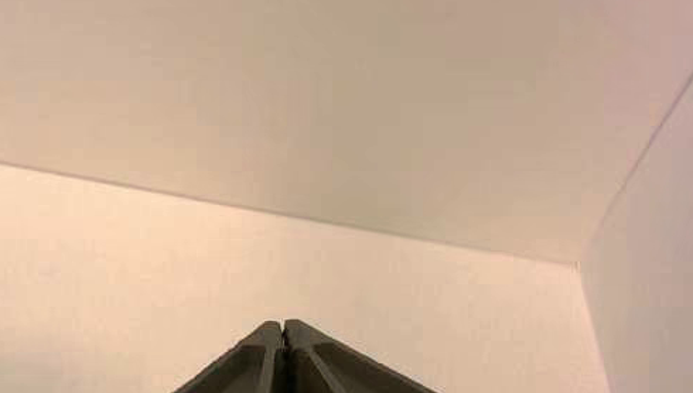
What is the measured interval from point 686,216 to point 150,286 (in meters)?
0.461

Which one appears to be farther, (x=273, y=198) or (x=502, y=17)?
(x=273, y=198)

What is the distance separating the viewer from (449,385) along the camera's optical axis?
0.541 meters

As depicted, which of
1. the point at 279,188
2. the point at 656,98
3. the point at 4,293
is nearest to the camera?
the point at 4,293

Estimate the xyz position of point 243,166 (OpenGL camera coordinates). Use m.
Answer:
(-0.108, 0.032, -0.626)

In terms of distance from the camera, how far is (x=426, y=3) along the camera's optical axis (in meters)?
0.521

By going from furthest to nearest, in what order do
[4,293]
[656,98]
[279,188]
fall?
[279,188]
[656,98]
[4,293]

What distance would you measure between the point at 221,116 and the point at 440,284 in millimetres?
278

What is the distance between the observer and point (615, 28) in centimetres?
53.6

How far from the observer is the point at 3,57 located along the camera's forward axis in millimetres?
554

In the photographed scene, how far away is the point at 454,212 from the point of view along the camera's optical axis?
2.143 feet

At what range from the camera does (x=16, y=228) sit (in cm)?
57.2

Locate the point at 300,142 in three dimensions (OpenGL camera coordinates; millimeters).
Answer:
(-48, 54, -606)

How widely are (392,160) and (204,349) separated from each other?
0.855 feet

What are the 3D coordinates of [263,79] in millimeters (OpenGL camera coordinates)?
(-79, 108, -565)

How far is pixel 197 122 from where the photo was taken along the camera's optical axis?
59.3 cm

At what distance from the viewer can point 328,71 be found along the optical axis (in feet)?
1.833

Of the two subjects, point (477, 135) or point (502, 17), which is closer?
point (502, 17)

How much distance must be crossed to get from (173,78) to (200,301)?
0.705 feet

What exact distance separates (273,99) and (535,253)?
1.078 ft

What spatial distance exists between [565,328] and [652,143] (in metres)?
0.188

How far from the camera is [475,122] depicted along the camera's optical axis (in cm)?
58.8
